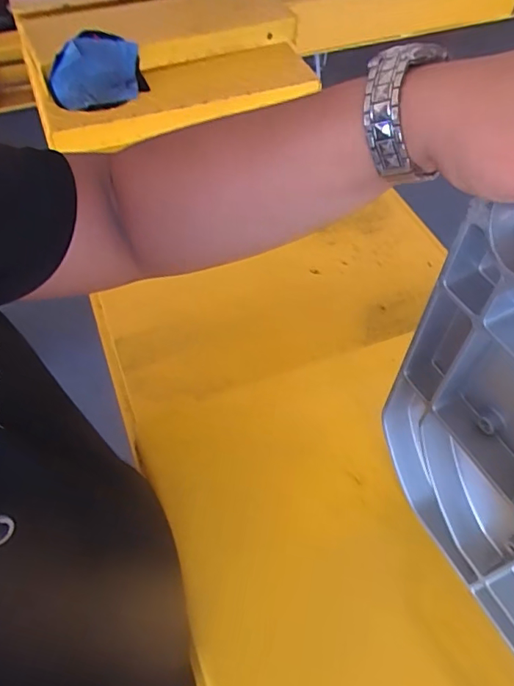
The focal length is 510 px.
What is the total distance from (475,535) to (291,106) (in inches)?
14.38

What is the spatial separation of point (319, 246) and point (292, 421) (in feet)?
1.055

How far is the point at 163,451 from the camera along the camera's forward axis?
1.732 ft

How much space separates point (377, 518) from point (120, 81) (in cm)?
84.5

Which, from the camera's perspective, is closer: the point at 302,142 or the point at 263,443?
the point at 302,142

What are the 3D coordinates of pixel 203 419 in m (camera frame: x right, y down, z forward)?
(-0.058, 0.082, 0.539)

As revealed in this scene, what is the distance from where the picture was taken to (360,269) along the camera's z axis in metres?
0.732

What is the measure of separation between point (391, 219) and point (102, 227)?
53.3 cm

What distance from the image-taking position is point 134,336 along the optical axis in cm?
64.9

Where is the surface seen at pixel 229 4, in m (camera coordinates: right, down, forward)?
(-0.054, -0.656, 0.968)

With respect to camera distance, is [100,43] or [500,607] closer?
[500,607]

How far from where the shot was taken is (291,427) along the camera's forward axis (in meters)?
0.517

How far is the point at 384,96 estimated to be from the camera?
0.798ft

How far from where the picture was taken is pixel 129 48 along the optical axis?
877mm

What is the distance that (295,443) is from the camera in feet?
1.675

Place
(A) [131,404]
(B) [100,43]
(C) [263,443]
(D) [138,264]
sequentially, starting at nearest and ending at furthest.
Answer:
1. (D) [138,264]
2. (C) [263,443]
3. (A) [131,404]
4. (B) [100,43]

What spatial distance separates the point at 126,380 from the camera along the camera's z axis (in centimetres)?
62.0

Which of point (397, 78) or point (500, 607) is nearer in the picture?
point (397, 78)

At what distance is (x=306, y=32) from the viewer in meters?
1.375

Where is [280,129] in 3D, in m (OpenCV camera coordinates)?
(0.014, -0.122, 0.288)

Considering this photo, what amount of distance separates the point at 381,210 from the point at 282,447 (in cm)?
44.4

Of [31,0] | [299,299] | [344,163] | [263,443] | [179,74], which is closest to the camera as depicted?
[344,163]

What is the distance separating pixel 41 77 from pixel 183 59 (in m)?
0.258
